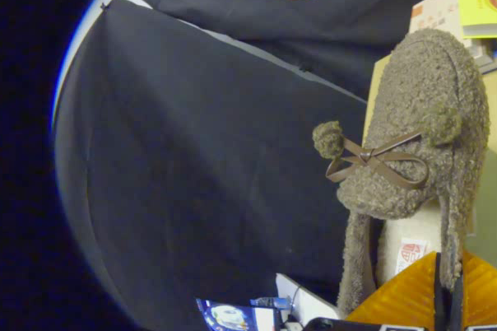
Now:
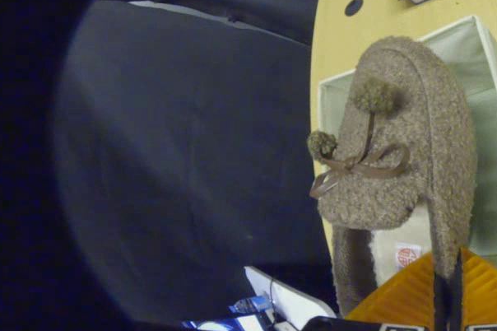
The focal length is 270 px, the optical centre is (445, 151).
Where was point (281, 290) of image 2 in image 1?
[303, 295]
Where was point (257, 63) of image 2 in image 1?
[321, 111]
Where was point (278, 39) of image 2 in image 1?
[341, 94]
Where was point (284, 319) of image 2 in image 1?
[296, 319]
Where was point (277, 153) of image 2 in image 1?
[329, 188]
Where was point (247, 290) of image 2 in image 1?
[272, 291]
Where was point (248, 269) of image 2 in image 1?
[279, 276]
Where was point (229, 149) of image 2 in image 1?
[288, 178]
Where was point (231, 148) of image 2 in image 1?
[289, 177]
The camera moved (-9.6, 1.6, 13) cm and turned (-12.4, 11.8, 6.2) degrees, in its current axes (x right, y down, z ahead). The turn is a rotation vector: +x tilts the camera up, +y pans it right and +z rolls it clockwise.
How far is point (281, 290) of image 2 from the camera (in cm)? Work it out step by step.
Match in image 1: (303, 295)
Lens distortion: too large to triangulate
Depth by eye ≈ 58.3 cm
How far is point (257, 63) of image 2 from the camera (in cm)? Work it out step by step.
Match in image 1: (321, 111)
Lens distortion: too large to triangulate
Depth by eye ≈ 72.1 cm
